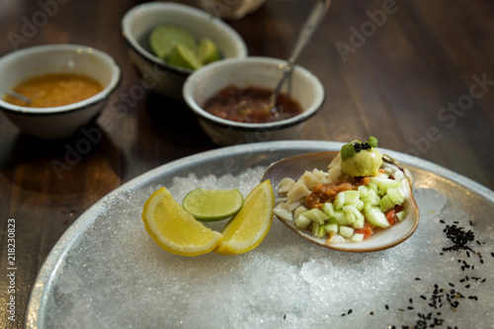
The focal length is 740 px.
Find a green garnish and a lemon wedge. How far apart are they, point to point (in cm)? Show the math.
Green garnish: at (357, 147), depth ≈ 60.3 cm
Lemon wedge: at (177, 226), depth ≈ 58.5 cm
Difference across the image ≈ 15.9 cm
Depth difference = 60.3 - 58.5 = 1.8 cm
Total distance = √(difference across the image² + depth difference²) = √(15.9² + 1.8²) = 16.0 cm
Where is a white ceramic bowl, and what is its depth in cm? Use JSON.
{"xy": [251, 79], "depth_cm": 79.4}
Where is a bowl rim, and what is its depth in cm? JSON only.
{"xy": [246, 124], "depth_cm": 69.9}
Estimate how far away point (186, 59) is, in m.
0.792
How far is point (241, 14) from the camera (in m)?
1.003
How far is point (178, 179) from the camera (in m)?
0.656
